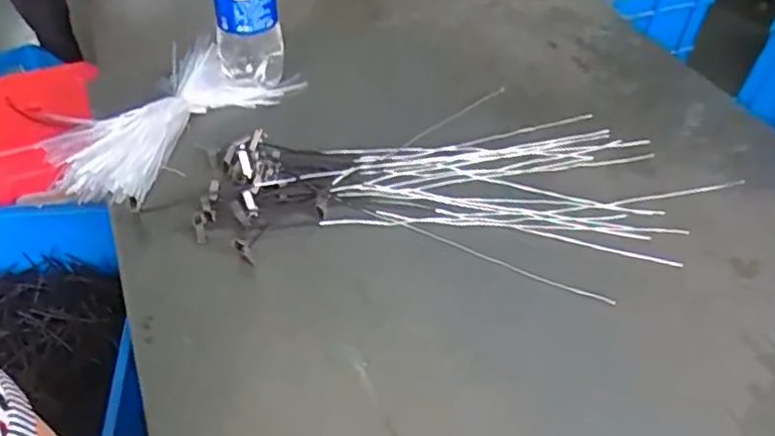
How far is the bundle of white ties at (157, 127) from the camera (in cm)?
101.4
